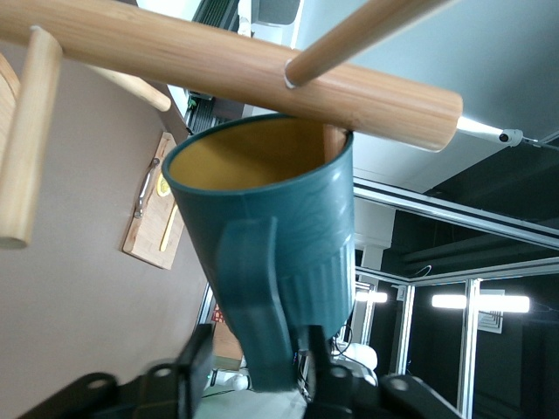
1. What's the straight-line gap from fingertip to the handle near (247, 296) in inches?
2.3
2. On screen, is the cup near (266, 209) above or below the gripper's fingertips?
above
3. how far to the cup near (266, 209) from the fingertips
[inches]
3.2
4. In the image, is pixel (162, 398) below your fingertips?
yes
